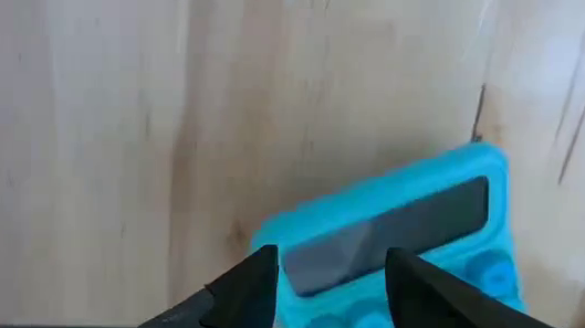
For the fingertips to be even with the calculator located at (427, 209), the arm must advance 3 cm.
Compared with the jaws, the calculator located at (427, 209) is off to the right.
